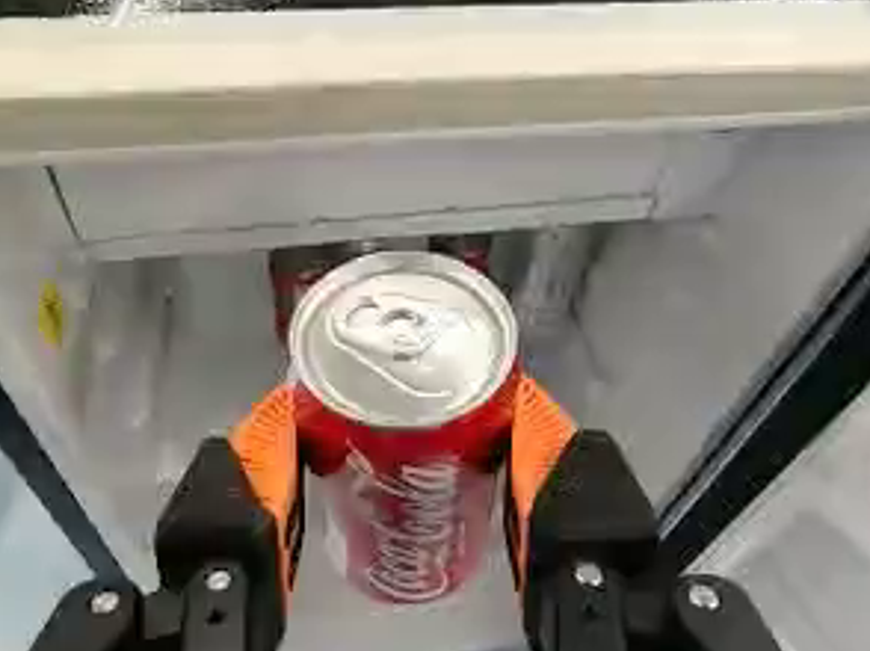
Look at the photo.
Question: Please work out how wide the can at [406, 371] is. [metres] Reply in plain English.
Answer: The breadth of the can at [406, 371] is about 0.048 m.

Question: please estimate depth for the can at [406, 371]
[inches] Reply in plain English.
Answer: From the lens, the can at [406, 371] is about 6.3 in away.

